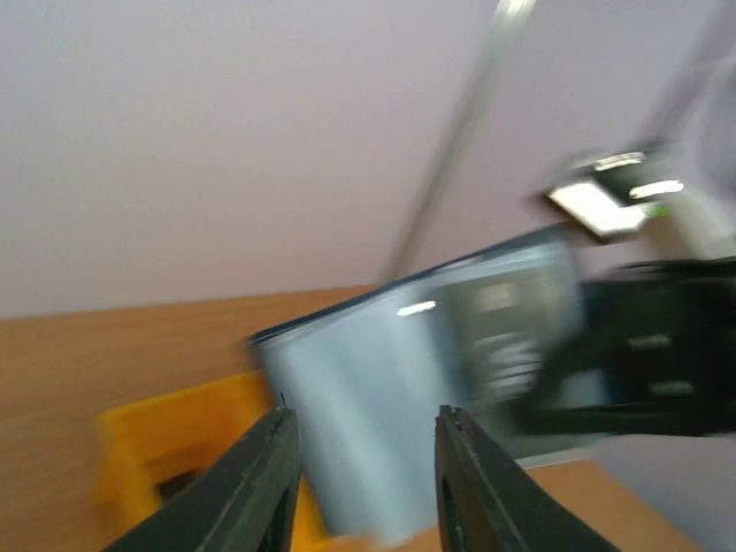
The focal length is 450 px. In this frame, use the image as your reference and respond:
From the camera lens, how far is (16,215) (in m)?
0.491

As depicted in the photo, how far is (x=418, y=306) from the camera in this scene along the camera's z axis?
194mm

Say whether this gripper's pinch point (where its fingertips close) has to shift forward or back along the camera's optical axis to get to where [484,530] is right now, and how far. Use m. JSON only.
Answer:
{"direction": "back", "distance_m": 0.033}

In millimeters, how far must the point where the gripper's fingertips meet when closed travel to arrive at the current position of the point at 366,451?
97

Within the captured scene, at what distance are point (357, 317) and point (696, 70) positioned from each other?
729mm

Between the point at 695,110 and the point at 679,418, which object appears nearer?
the point at 679,418

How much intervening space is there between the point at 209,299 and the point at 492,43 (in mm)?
694

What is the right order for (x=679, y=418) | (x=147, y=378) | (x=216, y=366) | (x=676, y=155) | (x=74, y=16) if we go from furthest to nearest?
(x=676, y=155), (x=216, y=366), (x=147, y=378), (x=74, y=16), (x=679, y=418)

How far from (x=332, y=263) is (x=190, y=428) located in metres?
0.534

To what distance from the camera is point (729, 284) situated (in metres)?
0.169

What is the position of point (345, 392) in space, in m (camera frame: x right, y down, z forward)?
(-0.008, 0.049, 0.185)

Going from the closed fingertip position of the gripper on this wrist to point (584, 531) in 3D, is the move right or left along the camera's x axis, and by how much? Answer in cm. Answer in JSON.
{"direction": "right", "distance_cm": 2.5}

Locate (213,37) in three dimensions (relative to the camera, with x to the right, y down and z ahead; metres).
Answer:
(-0.183, -0.285, 0.542)

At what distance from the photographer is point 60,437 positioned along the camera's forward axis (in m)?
0.438

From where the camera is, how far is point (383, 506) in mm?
181

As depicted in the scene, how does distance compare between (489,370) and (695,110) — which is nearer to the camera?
(489,370)

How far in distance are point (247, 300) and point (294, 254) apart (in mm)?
123

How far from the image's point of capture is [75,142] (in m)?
0.494

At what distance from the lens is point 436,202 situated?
91.6 centimetres

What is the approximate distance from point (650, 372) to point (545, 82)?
2.378ft

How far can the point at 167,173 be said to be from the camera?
0.589 metres

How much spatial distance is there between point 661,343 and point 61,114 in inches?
22.20

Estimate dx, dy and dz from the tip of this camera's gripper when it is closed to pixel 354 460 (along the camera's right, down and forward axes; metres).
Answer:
(-0.005, 0.043, 0.087)

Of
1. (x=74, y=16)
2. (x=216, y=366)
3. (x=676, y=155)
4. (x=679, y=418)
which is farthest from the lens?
(x=676, y=155)

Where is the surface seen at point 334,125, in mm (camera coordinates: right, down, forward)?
(-51, -246, 754)

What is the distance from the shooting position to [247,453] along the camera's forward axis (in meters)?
0.072
